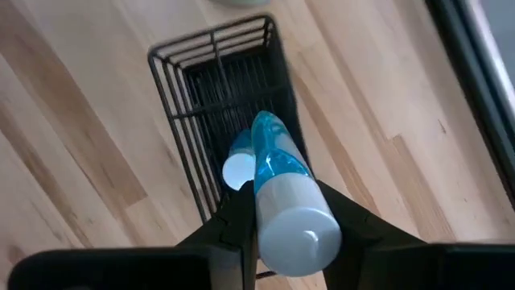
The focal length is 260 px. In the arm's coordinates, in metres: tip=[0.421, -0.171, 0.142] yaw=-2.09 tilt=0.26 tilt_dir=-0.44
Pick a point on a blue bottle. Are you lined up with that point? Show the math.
Blue bottle: at (235, 168)
Where the gripper would land: (288, 189)
Error right in the picture ≈ -0.027 m
Error up in the picture ≈ 0.001 m
Picture right, in the arm's axes = (cos(yaw), sin(yaw)) = (cos(-2.09), sin(-2.09)) = (-0.496, -0.868)
Picture up, in the arm's axes = (-sin(yaw), cos(yaw)) = (0.868, -0.496)
Move = error right · picture right + error up · picture up = -0.027 · (-0.496, -0.868) + 0.001 · (0.868, -0.496) = (0.014, 0.023) m
Goal = tip + move = (0.421, -0.171) + (0.014, 0.023) = (0.435, -0.148) m
Length of the move = √(0.014² + 0.023²) = 0.027 m
Lined up (within 0.02 m)? 0.027 ≥ 0.02, so no
